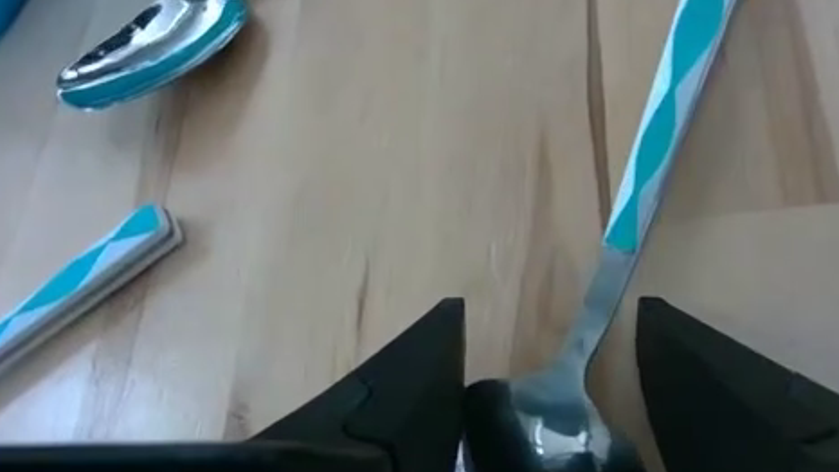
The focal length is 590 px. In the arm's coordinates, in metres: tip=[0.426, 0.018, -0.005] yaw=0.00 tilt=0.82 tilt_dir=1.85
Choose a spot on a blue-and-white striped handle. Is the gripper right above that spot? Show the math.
Blue-and-white striped handle: at (685, 63)
Where the gripper would land: (557, 327)
Gap right in the image ≈ 0.031 m
Gap up in the image ≈ 0.050 m
Image right, in the arm's axes = (cos(yaw), sin(yaw)) = (cos(0.00), sin(0.00)) = (1.000, 0.000)
Image up, in the arm's axes = (-sin(yaw), cos(yaw)) = (0.000, 1.000)
Move = gap right × image right + gap up × image up = 0.031 × (1.000, 0.000) + 0.050 × (0.000, 1.000) = (0.031, 0.050) m
Target = tip + move = (0.426, 0.018) + (0.031, 0.050) = (0.457, 0.068) m
Length of the move = √(0.031² + 0.050²) = 0.059 m
Lined up (within 0.02 m)? 0.059 ≥ 0.02, so no
